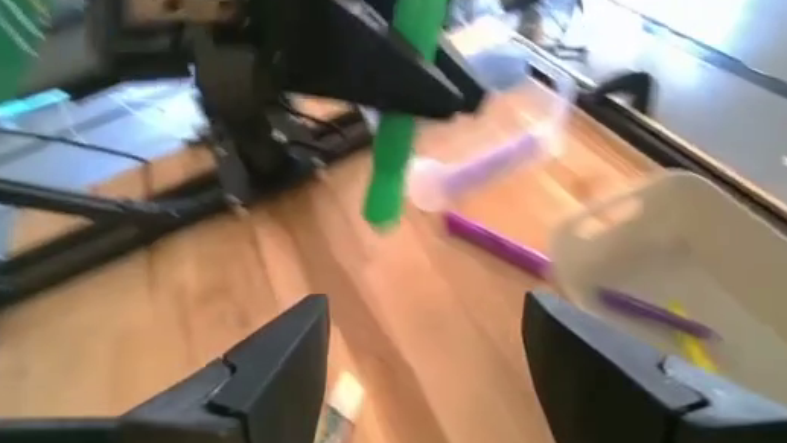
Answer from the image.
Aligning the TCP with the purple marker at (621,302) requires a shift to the right.
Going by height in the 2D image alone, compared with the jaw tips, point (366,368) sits lower.
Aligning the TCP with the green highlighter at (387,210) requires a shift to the left.
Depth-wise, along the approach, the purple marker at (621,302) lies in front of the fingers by 25.5 centimetres.
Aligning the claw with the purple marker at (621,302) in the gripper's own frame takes 17.9 centimetres right and 14.1 centimetres down.
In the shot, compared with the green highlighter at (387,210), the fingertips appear lower.
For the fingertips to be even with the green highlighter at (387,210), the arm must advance 9.9 centimetres.
